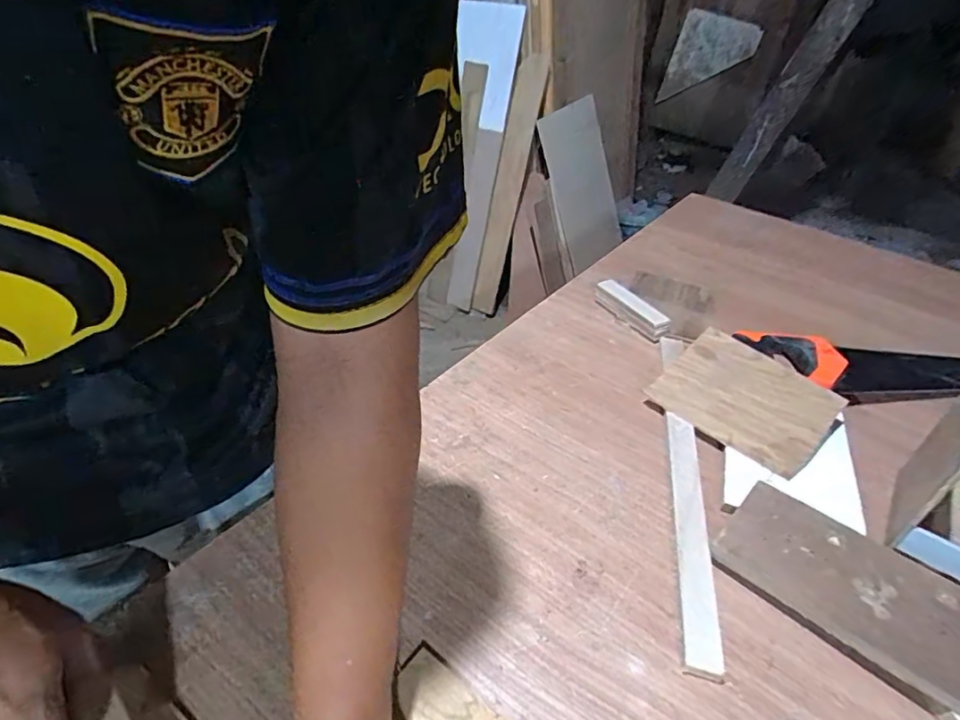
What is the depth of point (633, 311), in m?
0.755
